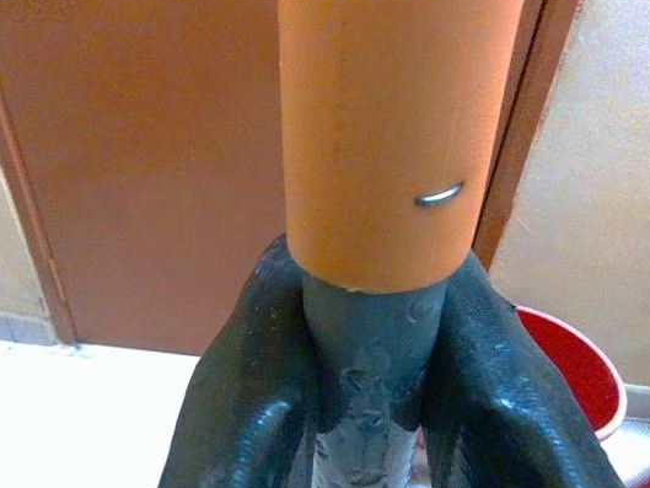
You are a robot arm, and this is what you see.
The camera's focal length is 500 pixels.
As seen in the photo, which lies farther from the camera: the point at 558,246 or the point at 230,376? the point at 558,246
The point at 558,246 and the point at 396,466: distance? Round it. 85 cm
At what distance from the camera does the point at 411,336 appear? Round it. 7 cm
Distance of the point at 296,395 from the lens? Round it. 6 cm
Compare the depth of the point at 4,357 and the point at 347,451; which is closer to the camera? the point at 347,451
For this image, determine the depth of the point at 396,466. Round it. 9 cm
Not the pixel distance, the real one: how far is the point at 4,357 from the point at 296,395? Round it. 120 cm
